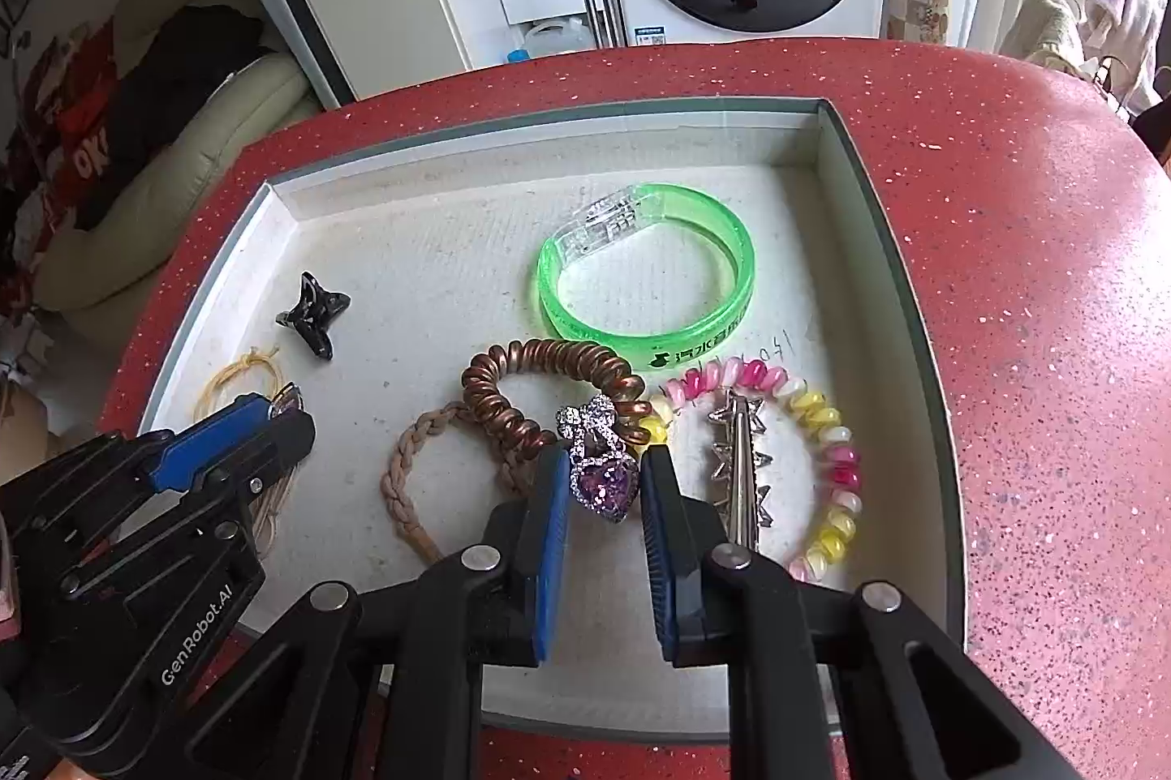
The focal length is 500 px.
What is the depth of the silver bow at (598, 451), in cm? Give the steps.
True size ≈ 3.3 cm
Opposite edges: (586, 403), (616, 522)
Size in pixels = √((616 − 586)² + (522 − 403)²) = 123 px
Distance from the camera = focal length × true size ÷ size in pixels = 500 × 3.3 ÷ 123 = 13.4 cm
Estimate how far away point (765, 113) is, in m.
0.184
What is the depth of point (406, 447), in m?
0.154
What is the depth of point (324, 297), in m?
0.188
